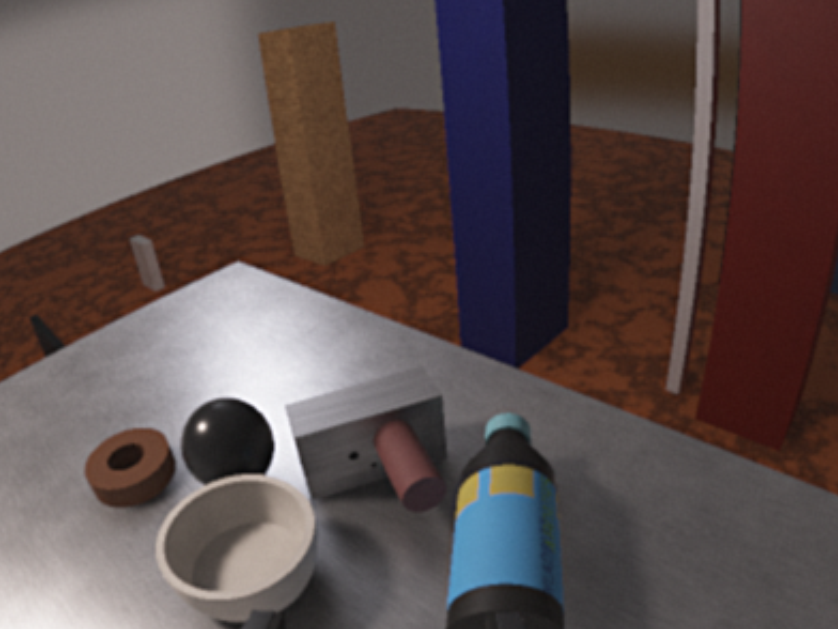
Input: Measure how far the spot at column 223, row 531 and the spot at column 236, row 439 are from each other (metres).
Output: 0.061 meters
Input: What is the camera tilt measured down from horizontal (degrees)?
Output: 29 deg
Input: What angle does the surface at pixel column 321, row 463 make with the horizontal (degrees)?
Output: 90 deg
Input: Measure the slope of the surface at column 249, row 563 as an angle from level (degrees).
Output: 0 deg
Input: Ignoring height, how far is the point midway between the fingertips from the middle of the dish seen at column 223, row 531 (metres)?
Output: 0.187 meters
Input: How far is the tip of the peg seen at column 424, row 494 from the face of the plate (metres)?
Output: 0.058 meters
